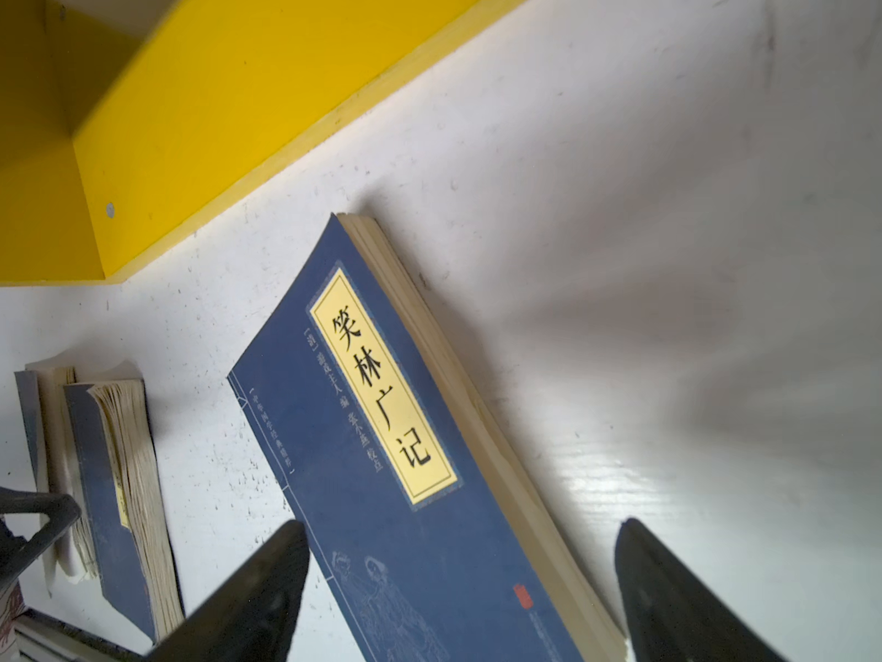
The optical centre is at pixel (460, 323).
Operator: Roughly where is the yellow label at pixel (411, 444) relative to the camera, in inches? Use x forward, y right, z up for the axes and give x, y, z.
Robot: (5.9, -0.8, -1.8)
